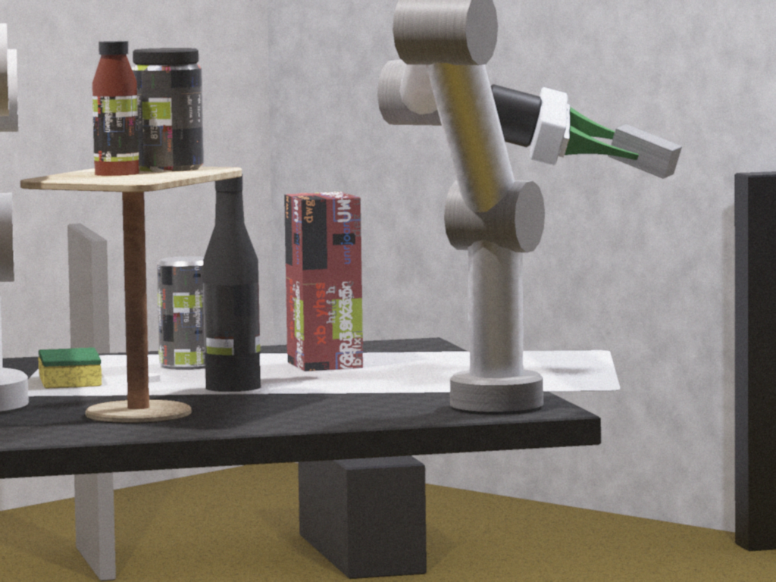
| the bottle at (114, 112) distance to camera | 10.2 ft |
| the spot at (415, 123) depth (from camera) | 11.4 ft |
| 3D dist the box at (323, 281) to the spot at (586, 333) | 12.3 ft |
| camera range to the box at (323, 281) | 11.3 ft |
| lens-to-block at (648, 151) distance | 11.4 ft |
